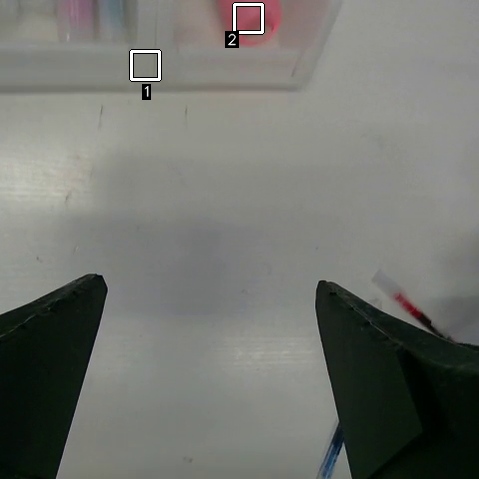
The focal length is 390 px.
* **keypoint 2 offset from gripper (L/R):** right: 22 mm
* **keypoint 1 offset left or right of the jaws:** left: 48 mm
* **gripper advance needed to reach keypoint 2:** 217 mm
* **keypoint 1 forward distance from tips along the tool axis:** 177 mm
